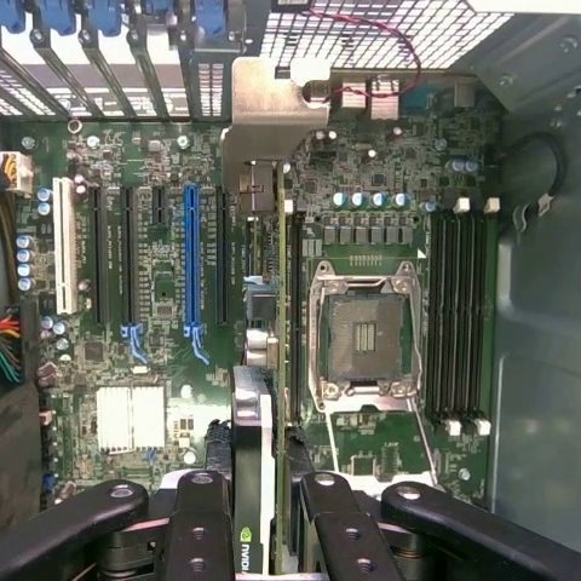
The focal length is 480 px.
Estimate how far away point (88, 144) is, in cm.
30.8
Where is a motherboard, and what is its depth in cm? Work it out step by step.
Pixel: (150, 271)
Opposite edges: (41, 323), (492, 299)
Span in pixels = sqrt((492 - 41)^2 + (323 - 299)^2) = 452 px
True span: about 30.3 cm
Depth = focal length * true span / span in pixels = 480 * 30.3 / 452 = 32.2 cm
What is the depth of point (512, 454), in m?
0.309
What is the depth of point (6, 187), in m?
0.268
